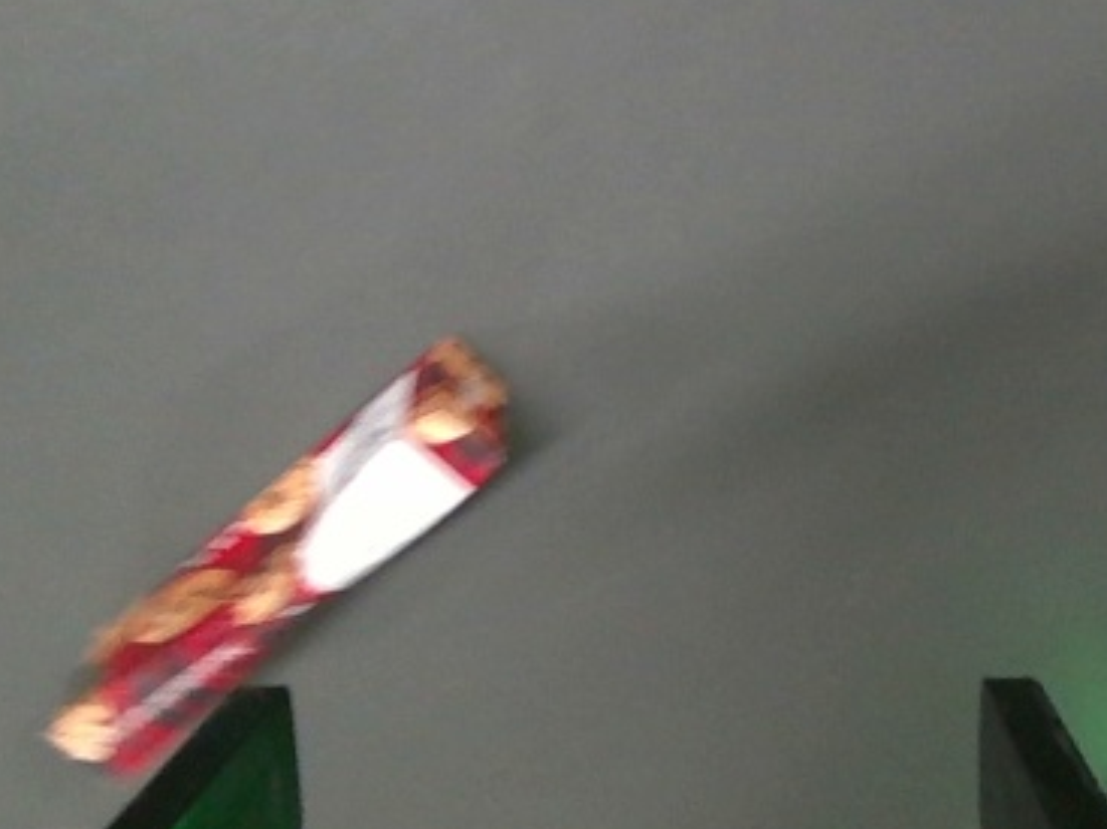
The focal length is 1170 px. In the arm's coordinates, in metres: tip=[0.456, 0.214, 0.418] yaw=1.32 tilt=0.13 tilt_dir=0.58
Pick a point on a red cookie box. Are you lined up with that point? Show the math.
Red cookie box: pixel (288, 544)
Spot straight below the gripper: (601, 207)
Gap right in the picture ≈ -0.152 m
Gap up in the picture ≈ -0.148 m
Picture right, in the arm's axes = (cos(yaw), sin(yaw)) = (cos(1.32), sin(1.32)) = (0.248, 0.969)
Picture up, in the arm's axes = (-sin(yaw), cos(yaw)) = (-0.969, 0.248)
Move = gap right × picture right + gap up × picture up = -0.152 × (0.248, 0.969) + (-0.148) × (-0.969, 0.248) = (0.106, -0.184) m
New position = tip + move = (0.456, 0.214) + (0.106, -0.184) = (0.562, 0.030) m
Length of the move = √(0.106² + (-0.184)²) = 0.212 m
Lined up (within 0.02 m)? 0.212 ≥ 0.02, so no
